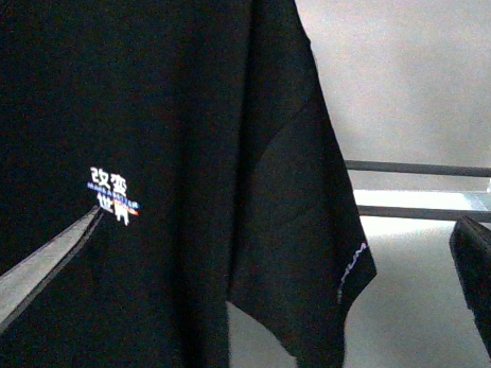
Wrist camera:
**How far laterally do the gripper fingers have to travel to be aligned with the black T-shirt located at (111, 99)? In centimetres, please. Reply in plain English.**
The off-center distance of the black T-shirt located at (111, 99) from the gripper centerline is 8.8 centimetres left.

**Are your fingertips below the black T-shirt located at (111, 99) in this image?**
Yes.

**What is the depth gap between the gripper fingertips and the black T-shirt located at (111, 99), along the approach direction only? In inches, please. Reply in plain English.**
In the pointing direction, the distance still to close between the jaws and the black T-shirt located at (111, 99) is 6.5 inches.

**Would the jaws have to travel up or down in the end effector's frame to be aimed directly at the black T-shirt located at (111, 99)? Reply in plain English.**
In the gripper frame, pointing straight at the black T-shirt located at (111, 99) requires the gripper to move down.

